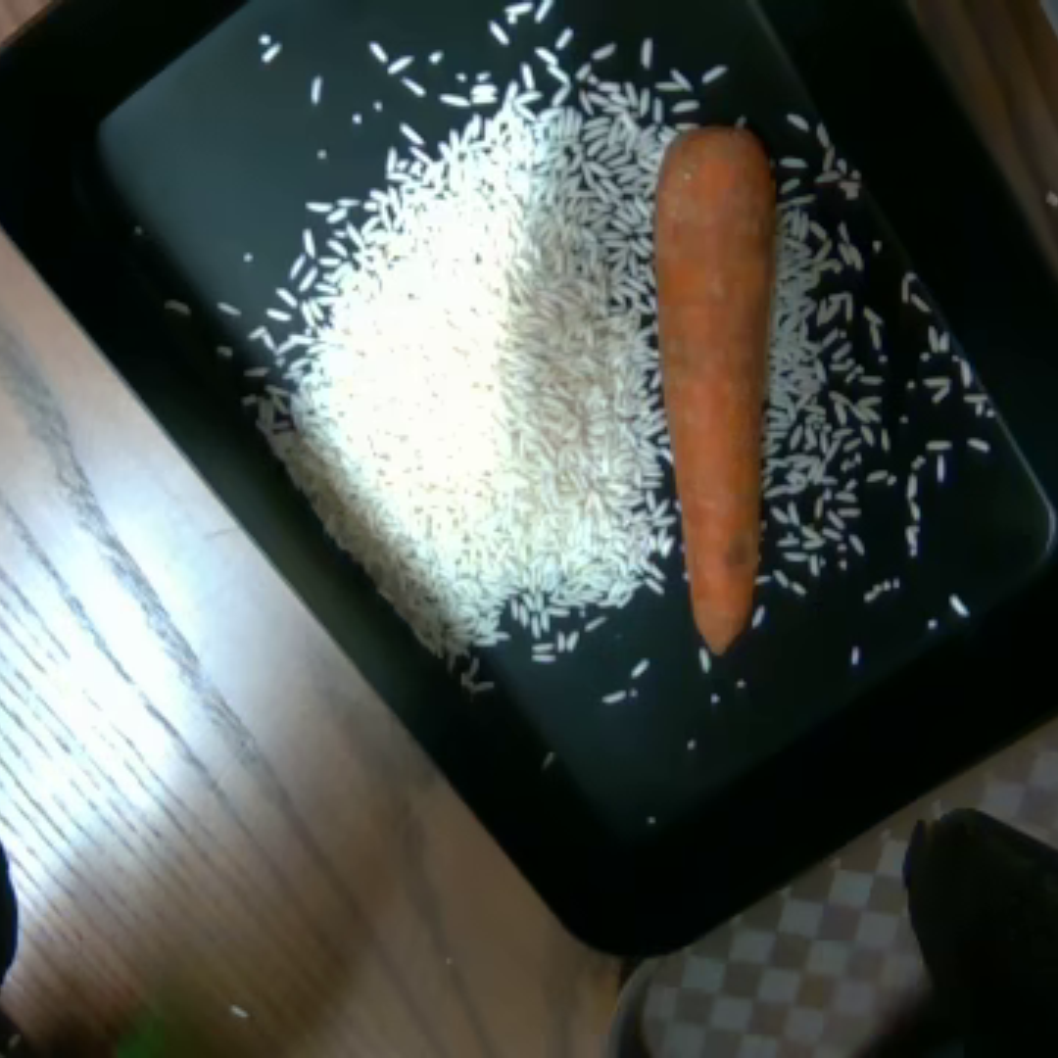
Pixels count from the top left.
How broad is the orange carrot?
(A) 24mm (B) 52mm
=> (A)
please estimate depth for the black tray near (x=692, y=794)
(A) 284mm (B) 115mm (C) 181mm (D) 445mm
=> (A)
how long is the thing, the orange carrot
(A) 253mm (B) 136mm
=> (B)
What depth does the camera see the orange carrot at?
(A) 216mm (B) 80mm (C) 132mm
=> (A)
